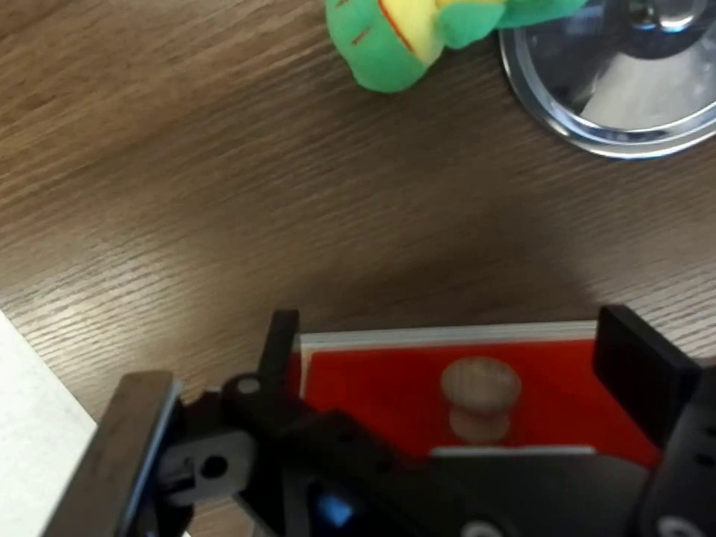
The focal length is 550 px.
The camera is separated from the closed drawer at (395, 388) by 189 mm.
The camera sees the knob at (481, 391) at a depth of 166 mm.
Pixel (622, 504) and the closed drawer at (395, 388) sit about 108 mm from each other.
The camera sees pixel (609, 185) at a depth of 192 mm.
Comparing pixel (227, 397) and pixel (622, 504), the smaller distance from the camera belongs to pixel (622, 504).
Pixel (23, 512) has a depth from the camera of 1206 mm.
